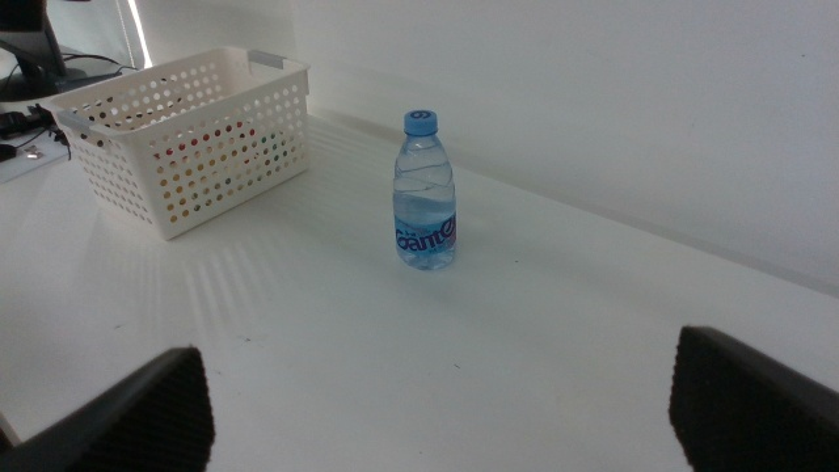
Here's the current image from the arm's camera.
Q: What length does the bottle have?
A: 16.8cm
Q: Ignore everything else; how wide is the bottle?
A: 6.1cm
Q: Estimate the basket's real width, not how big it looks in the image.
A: 27.8cm
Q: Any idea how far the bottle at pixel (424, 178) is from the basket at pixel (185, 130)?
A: 28.2cm
